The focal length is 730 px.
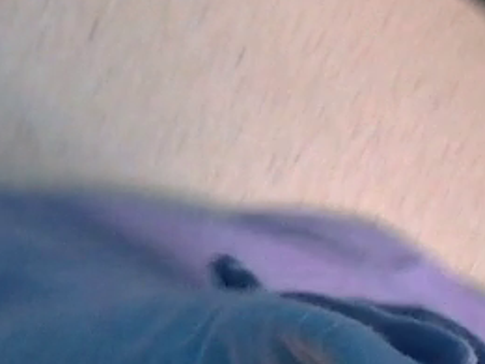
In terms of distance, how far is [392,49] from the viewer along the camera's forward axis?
21.49 inches

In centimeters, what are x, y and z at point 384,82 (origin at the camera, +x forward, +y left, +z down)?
(52.8, -10.6, -7.3)

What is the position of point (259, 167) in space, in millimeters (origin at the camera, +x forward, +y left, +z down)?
(443, -12, -9)

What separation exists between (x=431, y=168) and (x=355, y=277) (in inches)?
4.95

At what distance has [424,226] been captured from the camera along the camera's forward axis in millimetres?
494

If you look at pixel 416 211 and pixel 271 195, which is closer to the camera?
pixel 271 195

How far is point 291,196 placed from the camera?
0.448 meters

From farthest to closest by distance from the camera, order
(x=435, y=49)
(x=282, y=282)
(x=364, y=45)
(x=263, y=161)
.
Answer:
(x=435, y=49), (x=364, y=45), (x=263, y=161), (x=282, y=282)

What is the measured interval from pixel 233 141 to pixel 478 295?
0.668 feet

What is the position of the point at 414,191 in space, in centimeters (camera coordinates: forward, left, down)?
(50.2, -12.2, 0.7)

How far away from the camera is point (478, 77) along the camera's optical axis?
0.590m

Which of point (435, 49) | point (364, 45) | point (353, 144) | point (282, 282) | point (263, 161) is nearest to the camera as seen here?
point (282, 282)

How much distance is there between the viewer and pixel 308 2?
0.518 meters

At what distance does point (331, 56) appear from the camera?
0.509 m

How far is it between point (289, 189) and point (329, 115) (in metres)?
0.070

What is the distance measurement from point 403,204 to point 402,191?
10 millimetres

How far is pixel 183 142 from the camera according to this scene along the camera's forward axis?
42.3cm

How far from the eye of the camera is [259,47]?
479 mm

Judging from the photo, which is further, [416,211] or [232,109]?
[416,211]

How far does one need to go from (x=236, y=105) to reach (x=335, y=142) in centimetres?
7.5

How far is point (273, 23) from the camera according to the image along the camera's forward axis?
49.3 cm

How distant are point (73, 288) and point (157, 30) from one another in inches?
6.83
